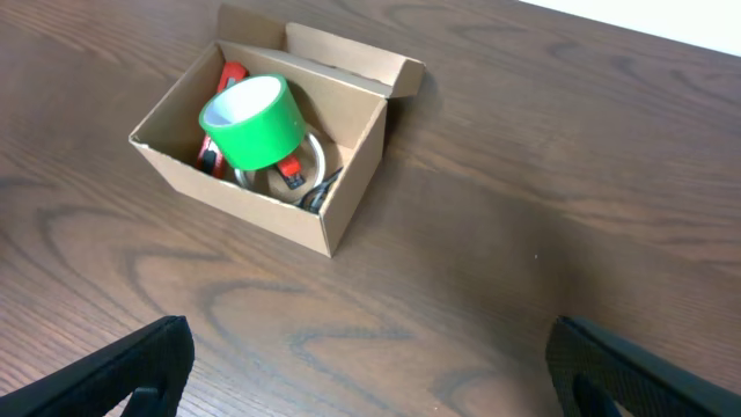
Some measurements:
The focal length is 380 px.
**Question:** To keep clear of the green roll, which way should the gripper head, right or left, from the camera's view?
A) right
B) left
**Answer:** A

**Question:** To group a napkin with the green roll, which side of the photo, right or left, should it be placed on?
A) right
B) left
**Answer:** B

